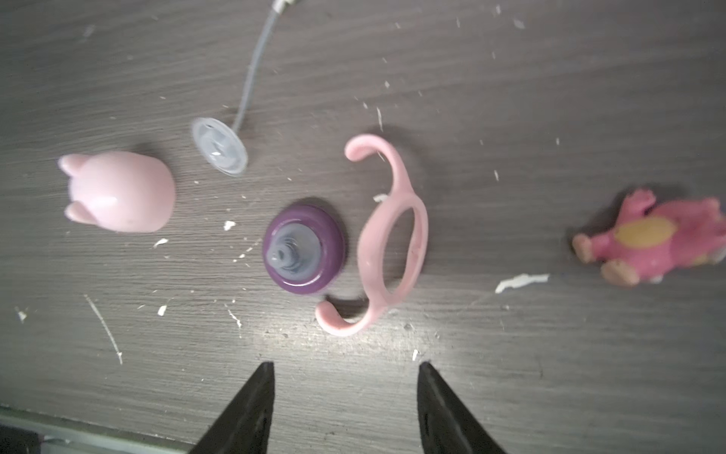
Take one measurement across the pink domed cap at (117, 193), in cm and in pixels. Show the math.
True size: about 6.3 cm
Edges: (117, 151), (117, 231)
Size in the image = 231 - 151 = 80 px
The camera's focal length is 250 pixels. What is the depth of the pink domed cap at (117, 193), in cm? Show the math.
Distance = focal length * true size / size in the image = 250 * 6.3 / 80 = 19.7 cm
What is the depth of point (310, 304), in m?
0.212
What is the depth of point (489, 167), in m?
0.179
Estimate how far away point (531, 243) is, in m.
0.174
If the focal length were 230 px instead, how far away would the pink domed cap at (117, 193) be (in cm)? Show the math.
Distance = focal length * true size / size in the image = 230 * 6.3 / 80 = 18.1 cm
